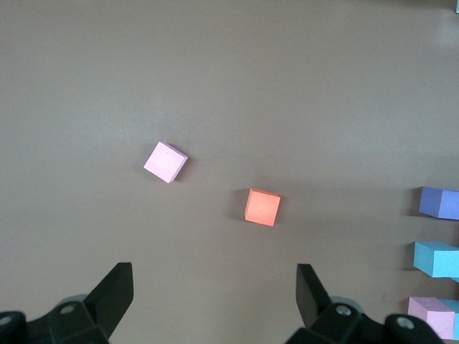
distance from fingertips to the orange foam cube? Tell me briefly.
412 mm in a straight line.
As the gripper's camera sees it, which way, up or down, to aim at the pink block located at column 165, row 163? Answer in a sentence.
Nudge it up.
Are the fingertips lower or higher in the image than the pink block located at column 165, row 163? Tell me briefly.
The fingertips are lower in the image.
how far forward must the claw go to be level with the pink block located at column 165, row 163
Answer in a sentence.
It's 405 mm.
